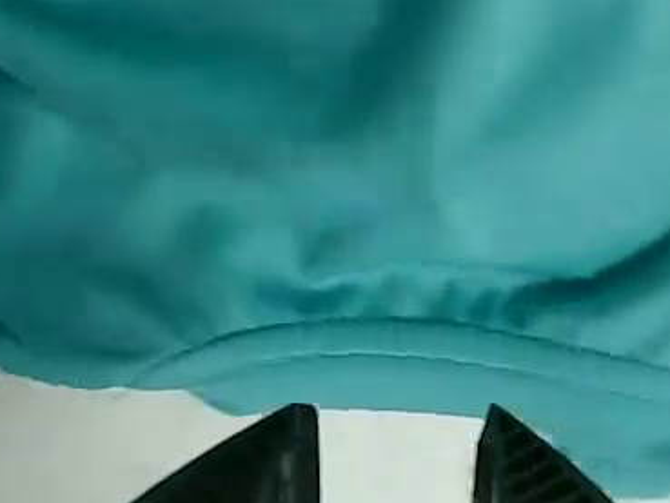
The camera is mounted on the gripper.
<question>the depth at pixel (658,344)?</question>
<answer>Approx. 19.2 cm</answer>
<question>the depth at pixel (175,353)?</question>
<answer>Approx. 19.6 cm</answer>
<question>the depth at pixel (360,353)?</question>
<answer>Approx. 19.5 cm</answer>
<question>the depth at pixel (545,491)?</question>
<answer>Approx. 10.6 cm</answer>
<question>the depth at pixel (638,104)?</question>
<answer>Approx. 18.3 cm</answer>
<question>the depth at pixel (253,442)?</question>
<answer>Approx. 12.3 cm</answer>
